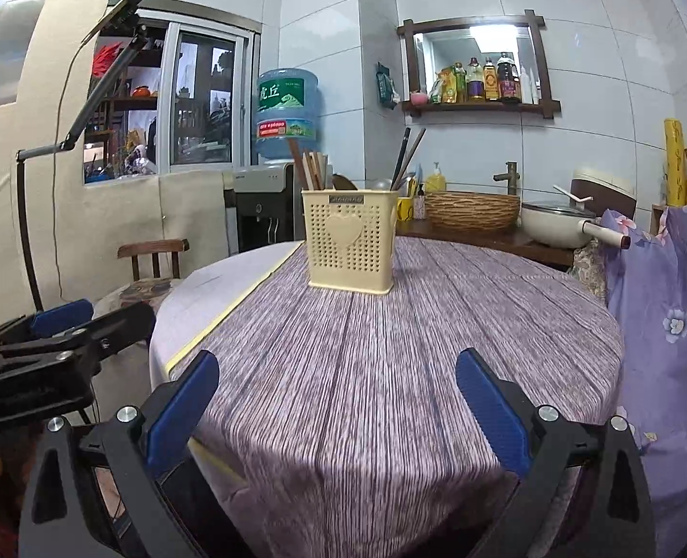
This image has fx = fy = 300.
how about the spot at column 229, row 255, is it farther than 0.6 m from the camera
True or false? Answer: True
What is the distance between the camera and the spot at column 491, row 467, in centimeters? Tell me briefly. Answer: In this image, the depth of the spot at column 491, row 467 is roughly 14.8 cm.
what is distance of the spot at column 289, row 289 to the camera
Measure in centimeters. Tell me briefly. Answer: The camera sees the spot at column 289, row 289 at a depth of 47.0 cm.
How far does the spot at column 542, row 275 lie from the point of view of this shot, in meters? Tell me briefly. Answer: From the viewpoint of this photo, the spot at column 542, row 275 is 0.516 m away.
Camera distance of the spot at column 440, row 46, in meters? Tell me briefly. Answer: In camera coordinates, the spot at column 440, row 46 has a depth of 1.077 m.
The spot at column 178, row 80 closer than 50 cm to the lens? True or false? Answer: False
